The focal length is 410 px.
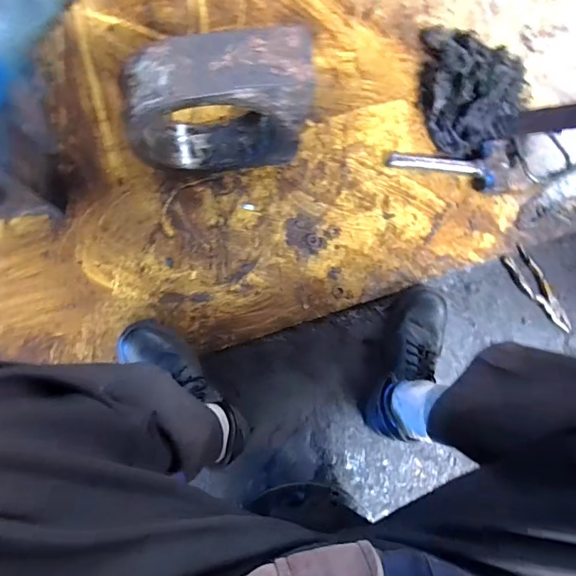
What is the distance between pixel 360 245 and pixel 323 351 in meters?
0.206

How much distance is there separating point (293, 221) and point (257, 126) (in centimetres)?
17.2

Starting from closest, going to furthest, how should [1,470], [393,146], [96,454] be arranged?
1. [1,470]
2. [96,454]
3. [393,146]

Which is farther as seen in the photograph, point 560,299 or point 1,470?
point 560,299

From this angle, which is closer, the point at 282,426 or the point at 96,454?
the point at 96,454

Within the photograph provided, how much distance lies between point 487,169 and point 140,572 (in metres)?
0.778

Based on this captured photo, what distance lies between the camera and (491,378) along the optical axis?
54.7 cm

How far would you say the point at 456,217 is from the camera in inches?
30.81

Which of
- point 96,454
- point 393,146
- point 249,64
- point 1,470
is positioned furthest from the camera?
point 393,146

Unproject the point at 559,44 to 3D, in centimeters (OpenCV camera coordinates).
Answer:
(54.4, -48.9, 81.7)

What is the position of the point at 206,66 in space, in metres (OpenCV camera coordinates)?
(-0.099, -0.269, 0.493)

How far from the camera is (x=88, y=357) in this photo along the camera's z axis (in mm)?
686

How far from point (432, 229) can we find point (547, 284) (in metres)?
0.254

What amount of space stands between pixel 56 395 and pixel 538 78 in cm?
100.4

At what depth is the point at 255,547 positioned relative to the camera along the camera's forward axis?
0.370 metres

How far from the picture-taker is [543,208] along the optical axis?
79.4cm

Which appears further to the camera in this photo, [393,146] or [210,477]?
[393,146]

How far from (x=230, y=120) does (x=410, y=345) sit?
0.506 m

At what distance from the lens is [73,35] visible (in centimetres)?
71.8

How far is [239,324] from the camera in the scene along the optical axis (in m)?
0.718

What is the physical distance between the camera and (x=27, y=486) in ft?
0.875

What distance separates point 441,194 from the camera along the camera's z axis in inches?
30.59

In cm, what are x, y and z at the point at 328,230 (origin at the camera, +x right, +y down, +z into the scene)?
(7.4, -10.6, 74.5)
